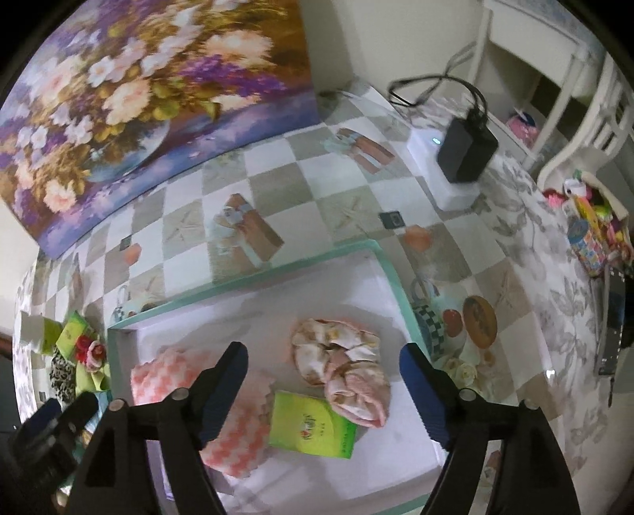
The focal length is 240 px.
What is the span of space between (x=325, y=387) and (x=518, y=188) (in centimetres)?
36.8

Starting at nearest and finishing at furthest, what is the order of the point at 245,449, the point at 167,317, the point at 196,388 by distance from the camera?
the point at 196,388
the point at 245,449
the point at 167,317

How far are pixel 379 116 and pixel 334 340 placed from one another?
1.068 feet

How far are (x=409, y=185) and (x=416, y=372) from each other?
229 millimetres

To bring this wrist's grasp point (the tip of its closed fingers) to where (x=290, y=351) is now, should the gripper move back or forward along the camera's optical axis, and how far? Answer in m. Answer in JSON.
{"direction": "forward", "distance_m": 0.053}

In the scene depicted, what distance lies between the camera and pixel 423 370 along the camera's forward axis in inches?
3.30

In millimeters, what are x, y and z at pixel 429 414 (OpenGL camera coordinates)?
(39, -48, -71)

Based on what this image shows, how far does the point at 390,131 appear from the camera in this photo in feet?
0.941

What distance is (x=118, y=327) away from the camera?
192 mm

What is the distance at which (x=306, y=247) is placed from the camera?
231 millimetres

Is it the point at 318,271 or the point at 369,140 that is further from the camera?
the point at 369,140

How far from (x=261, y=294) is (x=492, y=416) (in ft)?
0.642

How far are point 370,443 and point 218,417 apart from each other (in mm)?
147

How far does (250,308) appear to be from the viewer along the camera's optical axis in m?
0.211

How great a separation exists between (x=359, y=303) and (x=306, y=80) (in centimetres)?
29.0

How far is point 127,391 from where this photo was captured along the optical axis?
0.589ft

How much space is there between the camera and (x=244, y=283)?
7.84 inches

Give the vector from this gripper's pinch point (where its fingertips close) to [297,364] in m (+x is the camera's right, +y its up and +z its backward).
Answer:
(-0.019, -0.028, -0.048)

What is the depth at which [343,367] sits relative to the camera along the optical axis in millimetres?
164

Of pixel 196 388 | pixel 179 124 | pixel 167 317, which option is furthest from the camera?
pixel 179 124

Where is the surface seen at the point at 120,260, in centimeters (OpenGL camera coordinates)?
(-27.2, 2.6, -24.8)

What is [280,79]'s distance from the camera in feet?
0.762

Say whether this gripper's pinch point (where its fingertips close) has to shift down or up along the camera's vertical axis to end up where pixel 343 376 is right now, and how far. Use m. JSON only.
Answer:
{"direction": "down", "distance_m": 0.031}

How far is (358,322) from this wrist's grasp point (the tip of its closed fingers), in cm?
7.9

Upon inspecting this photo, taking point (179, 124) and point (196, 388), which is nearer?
point (196, 388)

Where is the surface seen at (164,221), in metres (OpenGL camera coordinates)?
(-0.199, 0.074, -0.259)

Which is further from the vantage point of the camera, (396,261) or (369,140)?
(369,140)
